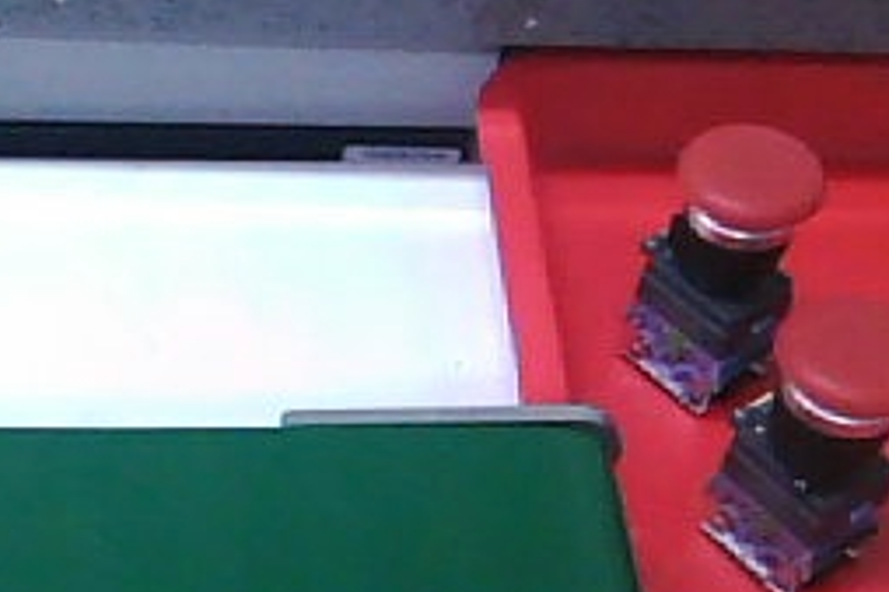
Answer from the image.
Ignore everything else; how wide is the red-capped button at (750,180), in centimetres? About 3.6 cm
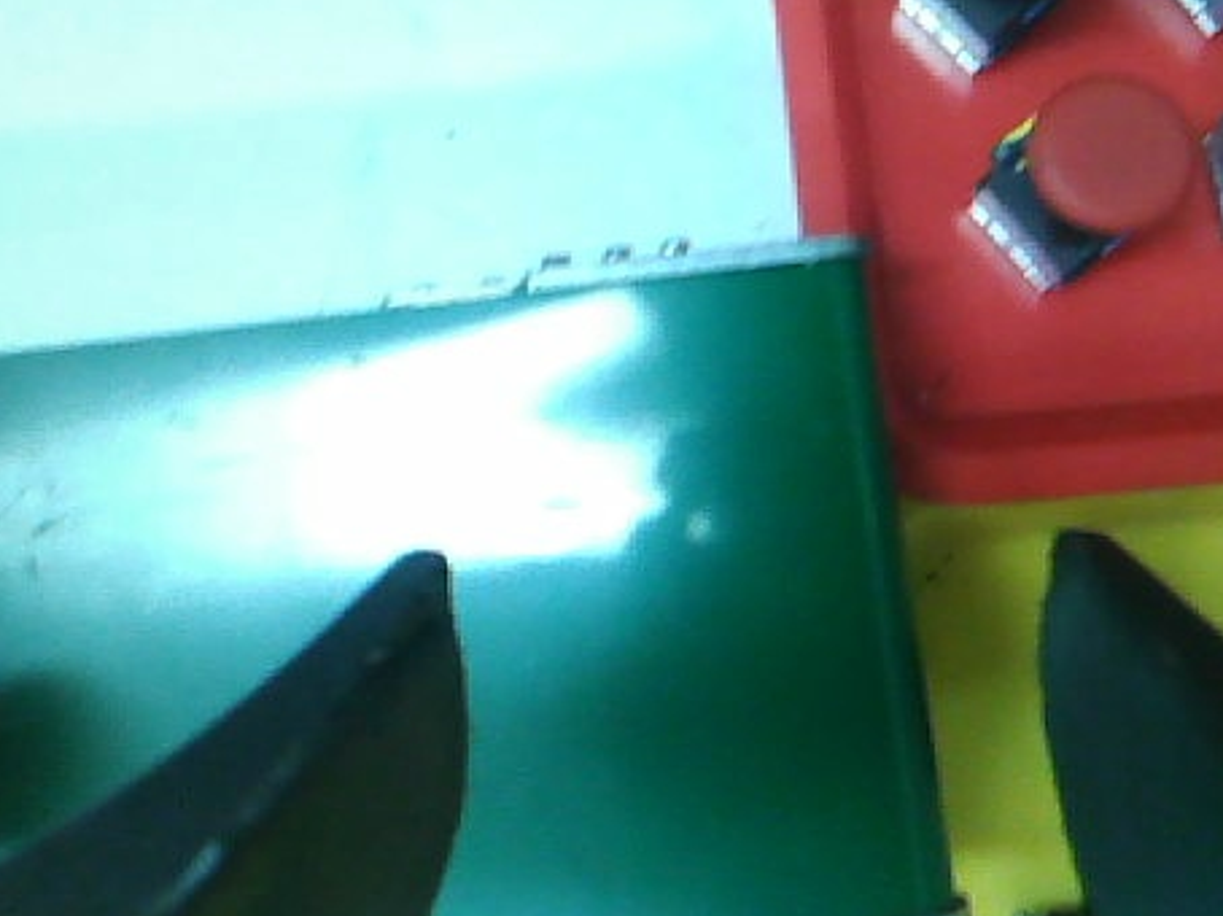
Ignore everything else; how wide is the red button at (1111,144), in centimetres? About 3.6 cm
